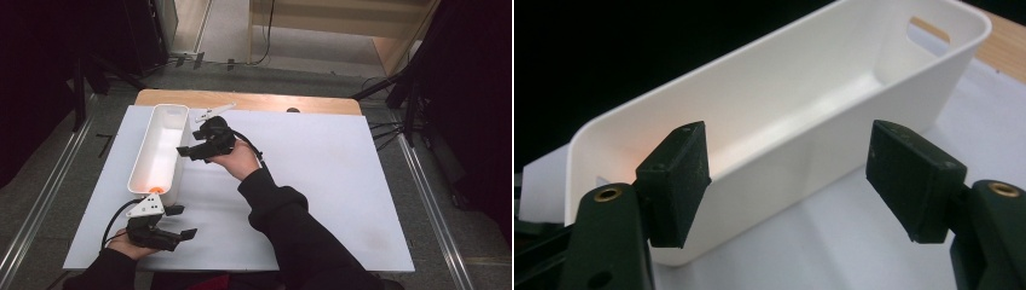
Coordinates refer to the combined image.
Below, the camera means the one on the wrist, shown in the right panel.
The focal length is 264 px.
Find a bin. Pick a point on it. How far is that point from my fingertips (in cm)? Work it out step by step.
Where the fingertips would meet: pixel (790, 160), depth ≈ 11.2 cm
Bin: pixel (786, 90), depth ≈ 24.9 cm
Forward = object depth - fingertip depth = 24.9 - 11.2 = 13.7 cm
Right of the fingertips ≈ 0.7 cm
Down from the fingertips ≈ -5.7 cm
Distance = √(forward² + right² + down²) = √(13.7² + 0.7² + (-5.7)²) = 14.9 cm
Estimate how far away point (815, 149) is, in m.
0.166
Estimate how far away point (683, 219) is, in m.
0.080
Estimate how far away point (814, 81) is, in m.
0.256
